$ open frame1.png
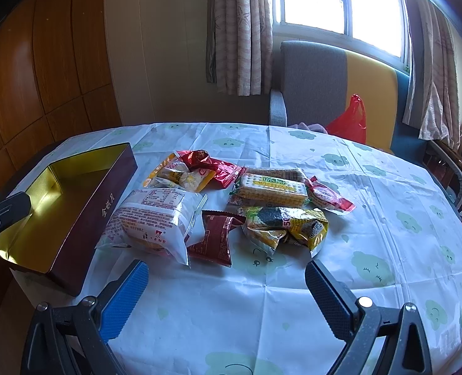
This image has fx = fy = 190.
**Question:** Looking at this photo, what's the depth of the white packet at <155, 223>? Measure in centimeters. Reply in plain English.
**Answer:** The white packet at <155, 223> appears at a camera distance of 17.3 centimetres.

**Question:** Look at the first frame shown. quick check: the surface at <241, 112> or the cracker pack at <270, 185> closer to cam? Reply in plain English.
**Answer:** Of the surface at <241, 112> and the cracker pack at <270, 185>, nearest the camera position is the cracker pack at <270, 185>.

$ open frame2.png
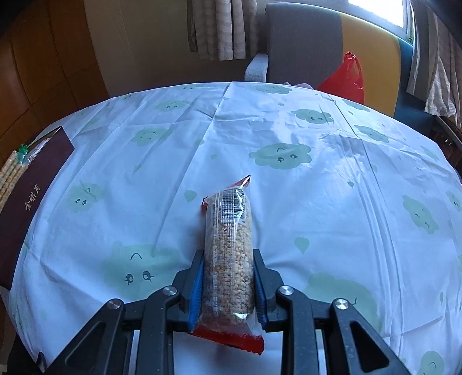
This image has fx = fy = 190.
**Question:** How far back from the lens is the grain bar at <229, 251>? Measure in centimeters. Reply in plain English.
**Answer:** The grain bar at <229, 251> sits 9.8 centimetres from the camera.

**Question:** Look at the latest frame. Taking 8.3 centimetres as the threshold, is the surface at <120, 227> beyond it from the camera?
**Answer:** Yes.

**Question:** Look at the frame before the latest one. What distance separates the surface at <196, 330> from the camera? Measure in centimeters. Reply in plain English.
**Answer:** The surface at <196, 330> lies at roughly 13.4 centimetres from the camera.

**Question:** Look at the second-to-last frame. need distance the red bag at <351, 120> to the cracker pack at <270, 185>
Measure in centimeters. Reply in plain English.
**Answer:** The Euclidean distance from the red bag at <351, 120> to the cracker pack at <270, 185> measures 60.7 centimetres.

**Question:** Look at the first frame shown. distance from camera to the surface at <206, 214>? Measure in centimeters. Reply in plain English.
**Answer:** Judging by eye, the surface at <206, 214> is 21.8 centimetres from the camera.

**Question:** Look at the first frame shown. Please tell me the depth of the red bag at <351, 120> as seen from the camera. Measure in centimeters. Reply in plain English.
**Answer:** The red bag at <351, 120> sits 60.5 centimetres from the camera.

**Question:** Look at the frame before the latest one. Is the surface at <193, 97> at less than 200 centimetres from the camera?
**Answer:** Yes.

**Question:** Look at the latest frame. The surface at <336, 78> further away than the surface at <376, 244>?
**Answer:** Yes.

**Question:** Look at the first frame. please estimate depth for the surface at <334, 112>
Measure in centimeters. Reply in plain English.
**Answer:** The camera depth at the surface at <334, 112> is 92.1 centimetres.

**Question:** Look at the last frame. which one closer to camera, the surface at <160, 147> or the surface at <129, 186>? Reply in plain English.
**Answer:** The nearer to the camera, of the surface at <160, 147> and the surface at <129, 186>, is the surface at <129, 186>.

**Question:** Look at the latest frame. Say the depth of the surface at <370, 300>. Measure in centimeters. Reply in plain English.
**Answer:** The surface at <370, 300> has a depth from the camera of 8.6 centimetres.

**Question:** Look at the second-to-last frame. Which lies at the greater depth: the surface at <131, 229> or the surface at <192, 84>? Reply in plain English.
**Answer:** In terms of distance to the camera, between the surface at <131, 229> and the surface at <192, 84> the larger belongs to the surface at <192, 84>.

